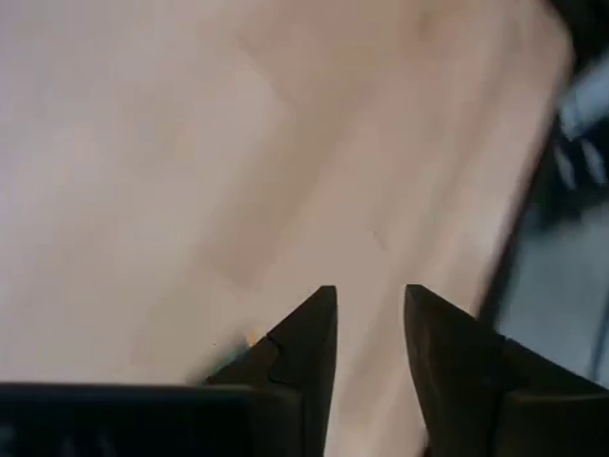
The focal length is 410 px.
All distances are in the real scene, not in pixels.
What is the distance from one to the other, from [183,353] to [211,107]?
0.15 meters

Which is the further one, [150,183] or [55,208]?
[150,183]

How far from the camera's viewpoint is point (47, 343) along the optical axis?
21.2 centimetres

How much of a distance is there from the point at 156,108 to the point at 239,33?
78 millimetres

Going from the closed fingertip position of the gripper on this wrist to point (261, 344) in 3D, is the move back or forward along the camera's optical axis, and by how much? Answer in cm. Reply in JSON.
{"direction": "back", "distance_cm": 3.8}

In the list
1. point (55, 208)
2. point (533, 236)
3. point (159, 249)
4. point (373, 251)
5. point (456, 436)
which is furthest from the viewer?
point (533, 236)

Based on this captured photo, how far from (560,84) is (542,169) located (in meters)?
0.11

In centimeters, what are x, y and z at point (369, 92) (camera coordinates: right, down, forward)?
(5.1, -10.7, 32.0)

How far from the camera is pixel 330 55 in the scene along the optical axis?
30.6 cm

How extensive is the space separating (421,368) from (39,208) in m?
0.21

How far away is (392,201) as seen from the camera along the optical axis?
0.32m

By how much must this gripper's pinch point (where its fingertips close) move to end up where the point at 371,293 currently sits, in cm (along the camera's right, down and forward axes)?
(3.5, 2.9, 19.7)

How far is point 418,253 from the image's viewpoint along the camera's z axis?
1.081ft

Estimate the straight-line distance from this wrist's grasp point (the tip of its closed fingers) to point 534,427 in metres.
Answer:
0.06

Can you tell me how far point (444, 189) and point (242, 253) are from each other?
187 millimetres

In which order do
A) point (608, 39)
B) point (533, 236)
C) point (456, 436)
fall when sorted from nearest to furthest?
point (456, 436)
point (533, 236)
point (608, 39)

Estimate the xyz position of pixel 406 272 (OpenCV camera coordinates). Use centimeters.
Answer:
(8.1, 3.5, 32.3)

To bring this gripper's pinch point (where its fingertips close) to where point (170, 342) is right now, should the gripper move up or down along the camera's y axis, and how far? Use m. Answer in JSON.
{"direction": "down", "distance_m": 0.045}

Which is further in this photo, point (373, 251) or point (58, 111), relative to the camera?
point (373, 251)

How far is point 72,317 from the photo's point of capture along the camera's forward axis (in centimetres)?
21.8

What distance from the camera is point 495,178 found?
0.38m

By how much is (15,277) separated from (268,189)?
0.478 ft

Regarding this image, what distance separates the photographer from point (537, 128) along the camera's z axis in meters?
0.42

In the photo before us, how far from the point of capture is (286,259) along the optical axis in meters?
0.28

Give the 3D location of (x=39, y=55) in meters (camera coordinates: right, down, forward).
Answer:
(-0.139, -0.091, 0.222)

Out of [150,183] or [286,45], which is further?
[286,45]

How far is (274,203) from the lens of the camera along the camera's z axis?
0.28m
